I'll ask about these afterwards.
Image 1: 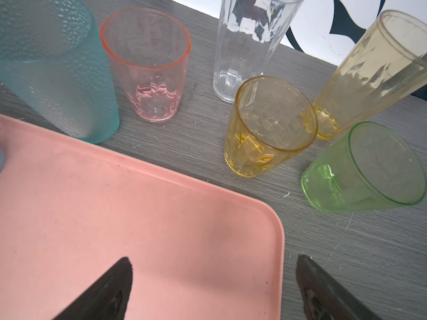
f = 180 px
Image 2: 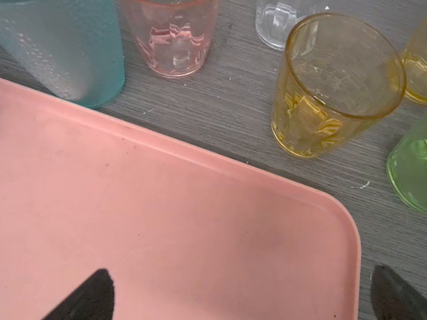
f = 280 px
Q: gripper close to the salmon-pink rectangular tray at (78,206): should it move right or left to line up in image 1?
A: left
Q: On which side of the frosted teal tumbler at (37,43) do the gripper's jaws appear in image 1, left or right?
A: right
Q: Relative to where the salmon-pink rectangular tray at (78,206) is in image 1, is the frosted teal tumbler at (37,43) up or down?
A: up
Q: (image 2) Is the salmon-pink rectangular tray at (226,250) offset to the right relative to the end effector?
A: no
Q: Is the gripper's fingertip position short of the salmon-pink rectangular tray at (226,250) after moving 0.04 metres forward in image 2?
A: yes
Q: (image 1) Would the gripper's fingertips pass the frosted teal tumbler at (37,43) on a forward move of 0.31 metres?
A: yes
